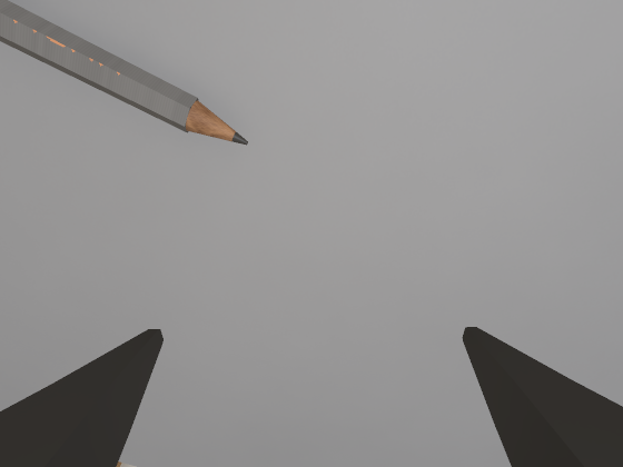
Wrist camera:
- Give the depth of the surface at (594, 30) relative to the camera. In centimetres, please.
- ~8.7 cm
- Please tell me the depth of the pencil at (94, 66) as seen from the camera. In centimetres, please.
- ~8.6 cm
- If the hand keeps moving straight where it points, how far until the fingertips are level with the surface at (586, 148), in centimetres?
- ~2.3 cm
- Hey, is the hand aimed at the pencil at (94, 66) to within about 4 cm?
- no
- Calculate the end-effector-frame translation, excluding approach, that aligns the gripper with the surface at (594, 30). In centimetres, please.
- right by 7.2 cm / up by 7.9 cm
